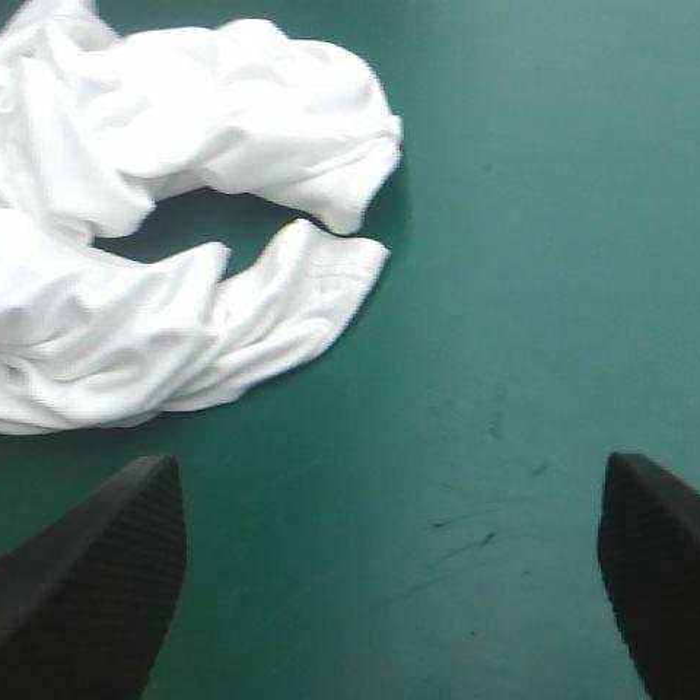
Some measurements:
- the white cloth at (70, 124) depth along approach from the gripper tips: 9.4in
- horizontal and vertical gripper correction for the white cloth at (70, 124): 5.7in left / 1.5in up
